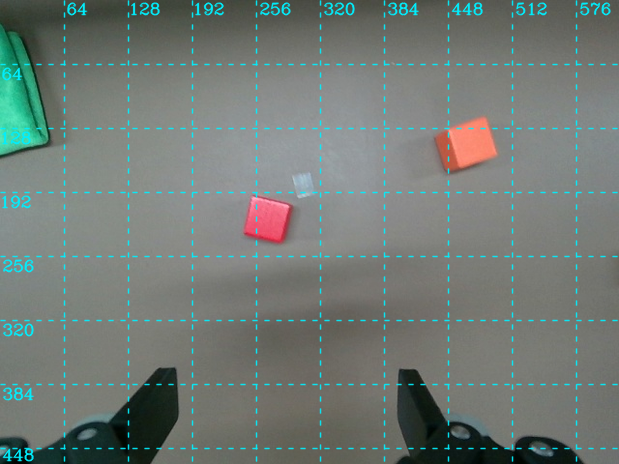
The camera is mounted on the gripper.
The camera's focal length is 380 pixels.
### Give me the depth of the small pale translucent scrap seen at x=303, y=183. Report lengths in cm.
49.7 centimeters

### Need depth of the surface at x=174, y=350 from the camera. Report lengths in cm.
51.1 centimeters

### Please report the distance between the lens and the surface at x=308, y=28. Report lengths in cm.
48.3 centimeters

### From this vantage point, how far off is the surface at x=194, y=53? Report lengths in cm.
48.2 centimeters

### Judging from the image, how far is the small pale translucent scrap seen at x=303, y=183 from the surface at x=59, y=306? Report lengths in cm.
36.9 centimeters

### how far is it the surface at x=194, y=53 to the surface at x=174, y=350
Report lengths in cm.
39.7 centimeters

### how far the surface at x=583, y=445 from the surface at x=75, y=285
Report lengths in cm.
74.5 centimeters

